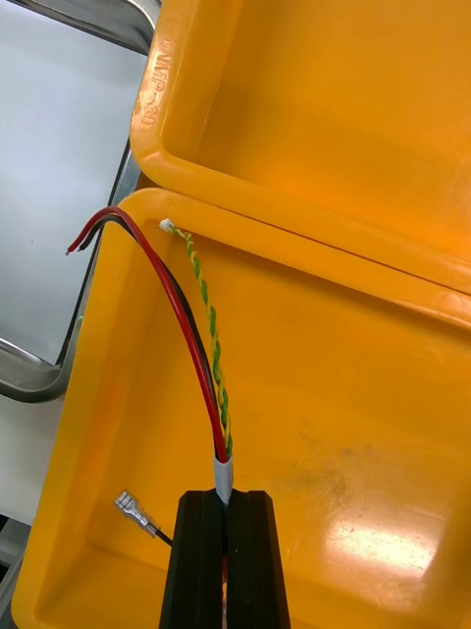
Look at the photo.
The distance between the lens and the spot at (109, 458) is 0.295 m.
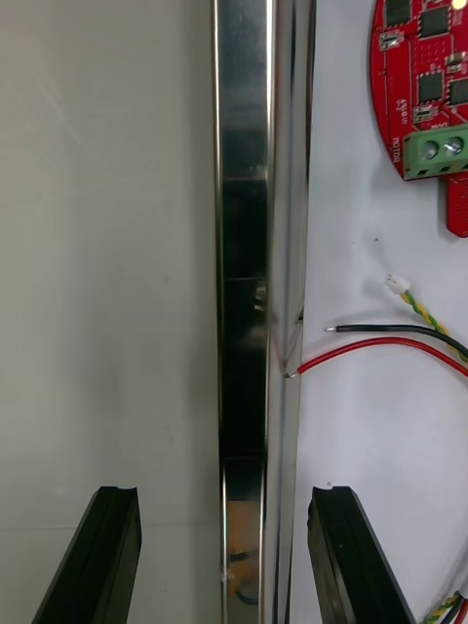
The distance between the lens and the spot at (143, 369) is 0.118 m.
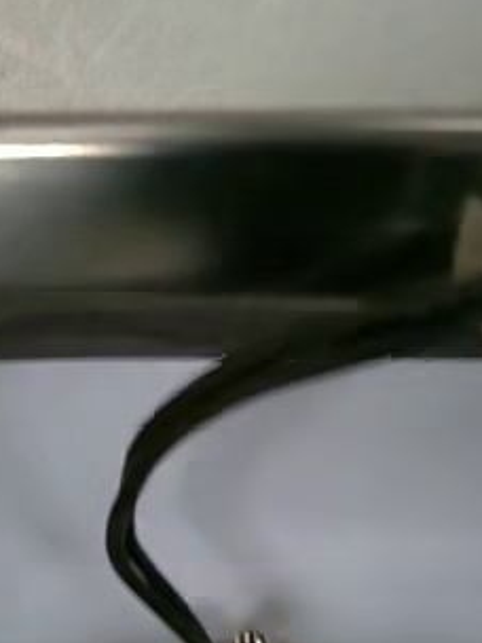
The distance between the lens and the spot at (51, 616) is 0.096 m.
